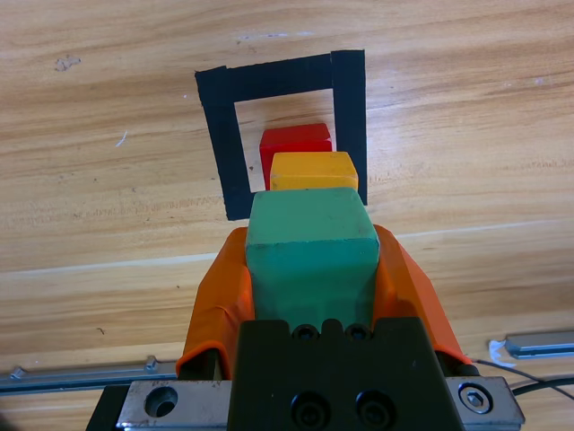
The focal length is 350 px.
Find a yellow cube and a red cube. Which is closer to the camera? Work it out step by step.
Yellow cube: at (326, 170), depth ≈ 16.1 cm
Red cube: at (309, 136), depth ≈ 20.3 cm
Compare the depths: 16.1 < 20.3
Closer to the camera: yellow cube
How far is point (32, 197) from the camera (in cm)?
25.5
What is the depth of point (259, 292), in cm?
11.6
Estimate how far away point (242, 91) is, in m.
0.218
